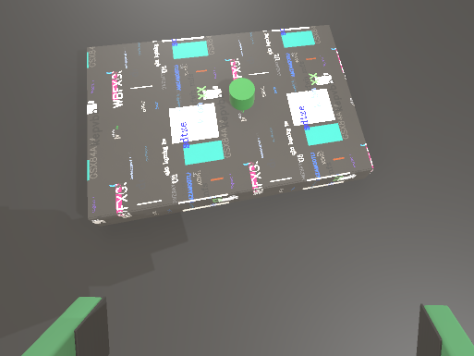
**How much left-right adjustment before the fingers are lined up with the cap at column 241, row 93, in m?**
left: 0.034 m

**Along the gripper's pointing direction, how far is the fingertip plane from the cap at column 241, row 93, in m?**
0.194 m

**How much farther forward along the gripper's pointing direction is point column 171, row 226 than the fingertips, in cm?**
17.1 cm

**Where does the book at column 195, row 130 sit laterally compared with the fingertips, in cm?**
left: 7.3 cm

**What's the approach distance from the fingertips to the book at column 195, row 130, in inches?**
7.5 in

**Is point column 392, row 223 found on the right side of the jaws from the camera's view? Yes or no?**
yes

